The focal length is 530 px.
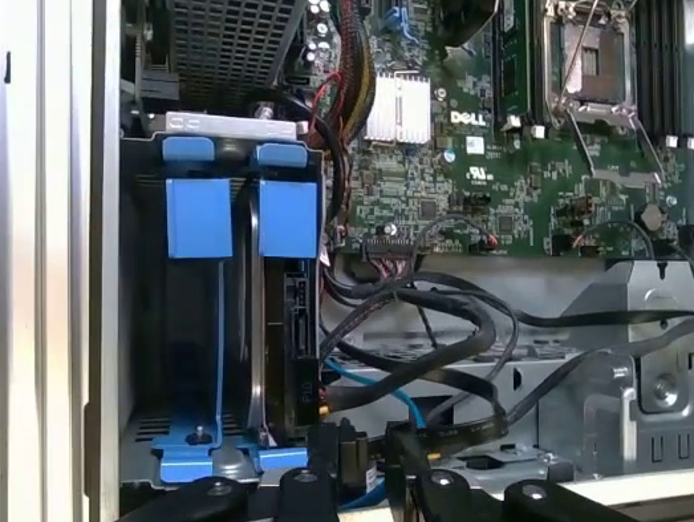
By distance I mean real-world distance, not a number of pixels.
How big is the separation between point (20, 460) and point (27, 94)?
8.34 inches

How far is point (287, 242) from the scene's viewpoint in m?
0.180

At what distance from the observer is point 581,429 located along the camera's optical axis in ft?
0.782

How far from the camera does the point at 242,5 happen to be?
201 mm

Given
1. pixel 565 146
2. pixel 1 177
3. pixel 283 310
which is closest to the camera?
pixel 283 310

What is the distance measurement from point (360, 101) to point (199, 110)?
0.098 meters

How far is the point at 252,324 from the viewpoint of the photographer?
0.182 m

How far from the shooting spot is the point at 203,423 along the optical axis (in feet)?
0.690

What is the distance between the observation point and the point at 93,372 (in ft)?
0.496

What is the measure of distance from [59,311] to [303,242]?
195 mm

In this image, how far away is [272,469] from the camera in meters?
0.166

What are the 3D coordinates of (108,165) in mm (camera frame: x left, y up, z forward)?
(71, 28, 153)

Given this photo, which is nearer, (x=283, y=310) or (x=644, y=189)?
(x=283, y=310)

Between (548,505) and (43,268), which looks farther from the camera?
(43,268)

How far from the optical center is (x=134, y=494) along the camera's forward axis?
0.156 m

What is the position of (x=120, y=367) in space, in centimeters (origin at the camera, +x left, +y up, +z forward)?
(7.0, -3.3, 15.7)

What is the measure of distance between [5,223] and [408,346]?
25.6 cm
